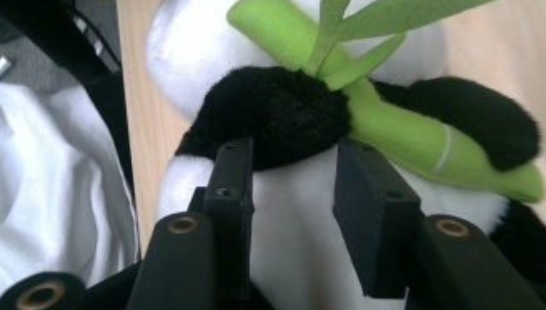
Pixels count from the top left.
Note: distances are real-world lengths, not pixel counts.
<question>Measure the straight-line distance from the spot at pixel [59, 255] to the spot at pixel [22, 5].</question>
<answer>294 millimetres</answer>
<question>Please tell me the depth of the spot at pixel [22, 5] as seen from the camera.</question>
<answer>386 millimetres</answer>
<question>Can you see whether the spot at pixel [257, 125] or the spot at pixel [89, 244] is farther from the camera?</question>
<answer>the spot at pixel [89, 244]</answer>
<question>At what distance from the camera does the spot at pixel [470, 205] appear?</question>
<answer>111 millimetres</answer>
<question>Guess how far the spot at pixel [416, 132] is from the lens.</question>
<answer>116 millimetres</answer>
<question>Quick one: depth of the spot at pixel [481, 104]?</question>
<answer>118 millimetres</answer>
